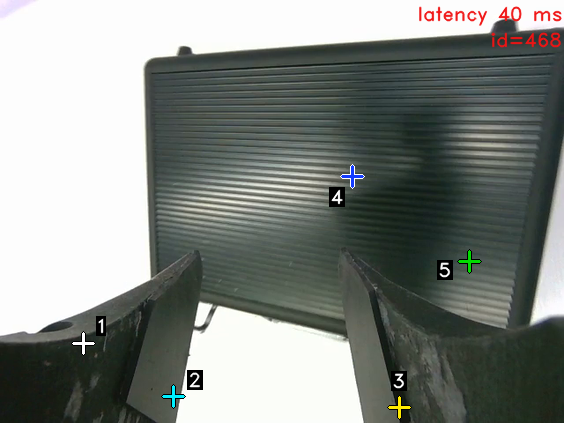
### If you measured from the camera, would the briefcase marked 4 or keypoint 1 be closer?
Keypoint 1.

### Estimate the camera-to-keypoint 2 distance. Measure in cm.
11.0 cm.

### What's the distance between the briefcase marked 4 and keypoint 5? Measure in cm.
9.2 cm.

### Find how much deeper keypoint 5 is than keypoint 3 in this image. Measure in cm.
14.2 cm.

